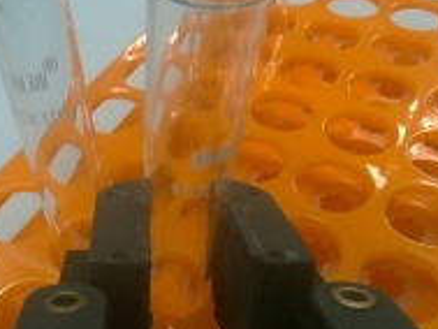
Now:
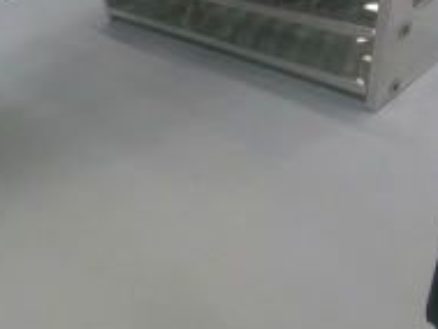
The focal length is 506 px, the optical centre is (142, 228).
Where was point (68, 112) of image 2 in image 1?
out of view
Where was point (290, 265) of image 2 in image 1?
out of view
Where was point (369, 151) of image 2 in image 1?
out of view
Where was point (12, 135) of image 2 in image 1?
out of view
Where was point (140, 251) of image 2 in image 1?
out of view
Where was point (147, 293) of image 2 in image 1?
out of view
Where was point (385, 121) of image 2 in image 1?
out of view
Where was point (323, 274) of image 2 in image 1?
out of view
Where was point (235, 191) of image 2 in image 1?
out of view
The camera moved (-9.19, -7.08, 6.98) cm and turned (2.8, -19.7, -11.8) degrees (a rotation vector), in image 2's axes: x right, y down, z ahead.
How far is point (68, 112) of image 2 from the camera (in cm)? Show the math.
Match in image 1: out of view, so can't triangulate
Depth by eye ≈ 32.5 cm
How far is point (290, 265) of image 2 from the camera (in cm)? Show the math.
Match in image 1: out of view, so can't triangulate
Depth by eye ≈ 20.4 cm
